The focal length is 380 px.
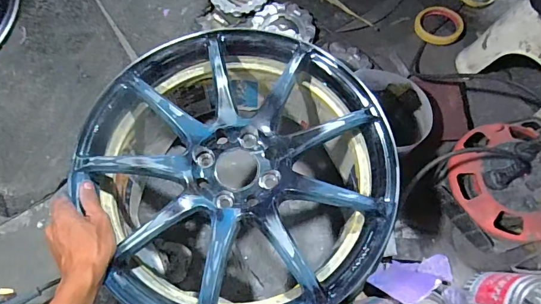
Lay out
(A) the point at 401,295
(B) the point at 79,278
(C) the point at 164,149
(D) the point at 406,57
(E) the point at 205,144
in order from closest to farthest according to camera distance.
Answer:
(B) the point at 79,278
(E) the point at 205,144
(A) the point at 401,295
(C) the point at 164,149
(D) the point at 406,57

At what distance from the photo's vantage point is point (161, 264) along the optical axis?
0.64m

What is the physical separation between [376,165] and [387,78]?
0.773 feet

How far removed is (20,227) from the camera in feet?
2.25

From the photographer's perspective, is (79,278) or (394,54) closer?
(79,278)

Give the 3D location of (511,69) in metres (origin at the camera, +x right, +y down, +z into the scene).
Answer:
(0.485, -0.168, 0.778)

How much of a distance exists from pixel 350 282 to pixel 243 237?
253 mm

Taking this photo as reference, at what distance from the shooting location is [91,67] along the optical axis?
2.573ft

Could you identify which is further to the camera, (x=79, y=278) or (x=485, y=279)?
(x=485, y=279)

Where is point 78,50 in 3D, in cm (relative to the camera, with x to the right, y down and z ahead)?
(-39.8, -21.1, 79.6)

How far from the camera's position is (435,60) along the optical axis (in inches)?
31.24

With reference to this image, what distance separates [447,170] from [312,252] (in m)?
0.27

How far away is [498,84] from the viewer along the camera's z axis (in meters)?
0.76

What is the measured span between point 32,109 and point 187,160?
43.1 cm

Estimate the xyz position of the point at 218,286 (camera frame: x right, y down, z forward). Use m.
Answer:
(-0.062, 0.160, 0.455)

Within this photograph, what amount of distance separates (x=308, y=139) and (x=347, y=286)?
195 millimetres

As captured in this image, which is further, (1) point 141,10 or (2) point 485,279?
(1) point 141,10

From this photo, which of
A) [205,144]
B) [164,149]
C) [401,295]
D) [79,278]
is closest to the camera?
[79,278]

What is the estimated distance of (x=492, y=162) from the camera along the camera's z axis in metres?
0.63

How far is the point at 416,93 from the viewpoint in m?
0.68

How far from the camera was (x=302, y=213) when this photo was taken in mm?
692

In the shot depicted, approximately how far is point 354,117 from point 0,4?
776 mm

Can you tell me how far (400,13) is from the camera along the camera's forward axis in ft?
2.70
